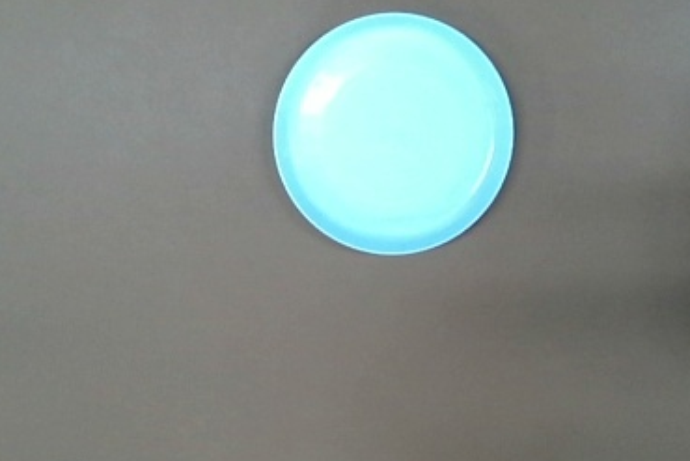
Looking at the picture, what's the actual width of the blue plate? 18.3cm
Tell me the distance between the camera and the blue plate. 56.5cm
